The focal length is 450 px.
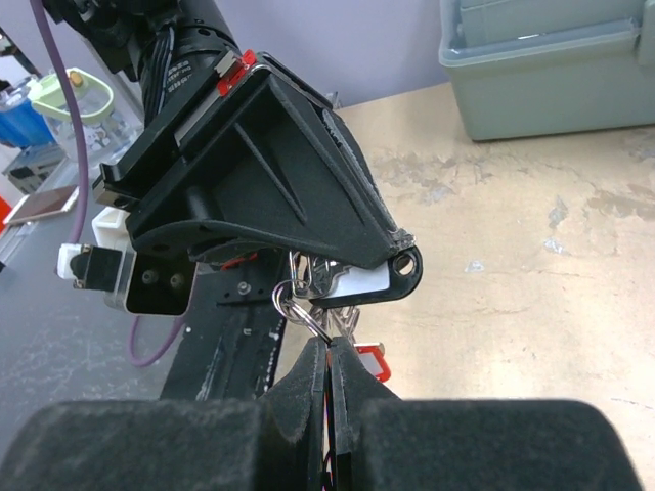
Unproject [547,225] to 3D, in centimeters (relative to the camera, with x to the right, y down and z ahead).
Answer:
(20.1, -1.8, 40.3)

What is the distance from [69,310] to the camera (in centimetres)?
56.1

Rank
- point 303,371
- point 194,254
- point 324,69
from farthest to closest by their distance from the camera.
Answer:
point 324,69, point 194,254, point 303,371

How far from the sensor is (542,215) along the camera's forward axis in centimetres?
41.1

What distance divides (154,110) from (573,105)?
40.4cm

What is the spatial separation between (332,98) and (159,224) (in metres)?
0.558

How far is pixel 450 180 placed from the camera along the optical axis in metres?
0.488

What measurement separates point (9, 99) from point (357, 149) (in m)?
0.811

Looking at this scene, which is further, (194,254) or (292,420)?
(194,254)

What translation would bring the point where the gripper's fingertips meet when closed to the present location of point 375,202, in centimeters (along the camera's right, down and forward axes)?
(1.6, -4.3, 0.6)

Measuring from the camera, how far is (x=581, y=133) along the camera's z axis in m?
0.463

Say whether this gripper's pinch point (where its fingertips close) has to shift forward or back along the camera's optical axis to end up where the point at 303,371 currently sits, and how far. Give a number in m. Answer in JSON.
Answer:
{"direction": "back", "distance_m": 0.045}

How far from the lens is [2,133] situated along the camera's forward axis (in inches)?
48.94

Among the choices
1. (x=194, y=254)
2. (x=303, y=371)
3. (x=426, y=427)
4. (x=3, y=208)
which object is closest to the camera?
(x=426, y=427)

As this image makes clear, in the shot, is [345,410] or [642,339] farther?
[642,339]

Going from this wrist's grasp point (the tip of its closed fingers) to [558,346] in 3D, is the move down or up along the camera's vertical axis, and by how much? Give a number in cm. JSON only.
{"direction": "down", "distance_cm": 4.7}

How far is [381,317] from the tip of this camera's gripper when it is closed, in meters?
0.258

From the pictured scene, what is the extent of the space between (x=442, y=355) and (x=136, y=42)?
297mm

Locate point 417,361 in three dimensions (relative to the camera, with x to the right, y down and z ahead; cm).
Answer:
(7.3, 9.4, 35.8)

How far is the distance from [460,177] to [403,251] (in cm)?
37.2

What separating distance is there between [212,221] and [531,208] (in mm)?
348

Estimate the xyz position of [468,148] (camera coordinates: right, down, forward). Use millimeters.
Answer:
(163, -112, 513)

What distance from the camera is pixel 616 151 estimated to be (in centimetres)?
43.2

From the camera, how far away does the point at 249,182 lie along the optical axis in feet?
0.578

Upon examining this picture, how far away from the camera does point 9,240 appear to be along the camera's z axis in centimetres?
75.0

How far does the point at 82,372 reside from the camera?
476 mm

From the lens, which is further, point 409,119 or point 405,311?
point 409,119
